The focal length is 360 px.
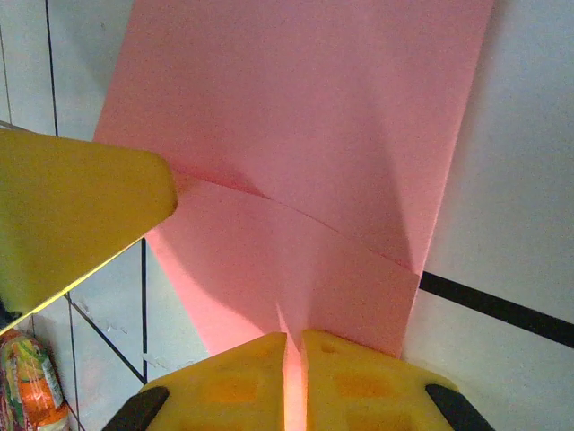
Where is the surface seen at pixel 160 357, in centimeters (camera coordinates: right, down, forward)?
(-5.6, 6.1, 15.6)

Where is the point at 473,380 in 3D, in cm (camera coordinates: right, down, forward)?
(3.6, 3.1, 6.8)

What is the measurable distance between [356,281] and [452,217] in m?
0.026

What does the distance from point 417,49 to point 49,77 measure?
0.687 ft

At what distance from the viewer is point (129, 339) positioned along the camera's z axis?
175 millimetres

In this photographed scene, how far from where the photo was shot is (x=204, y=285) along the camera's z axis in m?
0.124

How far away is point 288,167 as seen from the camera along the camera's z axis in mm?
91

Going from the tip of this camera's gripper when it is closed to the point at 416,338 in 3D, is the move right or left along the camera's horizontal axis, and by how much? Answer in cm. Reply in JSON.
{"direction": "right", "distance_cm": 2.5}

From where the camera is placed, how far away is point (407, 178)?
0.071 metres

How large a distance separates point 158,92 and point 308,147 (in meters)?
0.069

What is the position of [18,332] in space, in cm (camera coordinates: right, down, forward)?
(-21.8, 9.2, 28.4)

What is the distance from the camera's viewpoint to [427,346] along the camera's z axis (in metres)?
0.074

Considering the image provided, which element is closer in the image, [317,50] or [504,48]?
[504,48]

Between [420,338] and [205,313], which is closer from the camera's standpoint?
[420,338]

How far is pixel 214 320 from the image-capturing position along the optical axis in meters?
0.123

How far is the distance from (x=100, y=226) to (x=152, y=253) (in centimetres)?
7.8

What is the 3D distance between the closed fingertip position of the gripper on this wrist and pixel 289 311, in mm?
11

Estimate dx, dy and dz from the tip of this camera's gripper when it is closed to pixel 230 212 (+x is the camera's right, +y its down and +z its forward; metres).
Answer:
(-0.019, -0.036, 0.014)

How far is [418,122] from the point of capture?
0.068 metres

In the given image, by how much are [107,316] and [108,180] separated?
0.145 metres

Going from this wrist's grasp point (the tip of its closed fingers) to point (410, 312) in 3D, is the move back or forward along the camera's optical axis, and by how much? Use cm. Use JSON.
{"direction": "back", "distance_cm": 1.8}

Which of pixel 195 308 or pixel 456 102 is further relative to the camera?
pixel 195 308

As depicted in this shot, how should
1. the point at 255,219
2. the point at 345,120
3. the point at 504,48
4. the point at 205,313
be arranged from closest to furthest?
the point at 504,48
the point at 345,120
the point at 255,219
the point at 205,313

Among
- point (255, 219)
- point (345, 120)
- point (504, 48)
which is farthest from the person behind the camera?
point (255, 219)

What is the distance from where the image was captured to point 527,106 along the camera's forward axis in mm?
56

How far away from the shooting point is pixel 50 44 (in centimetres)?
19.1

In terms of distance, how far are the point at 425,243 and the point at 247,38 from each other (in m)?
0.069
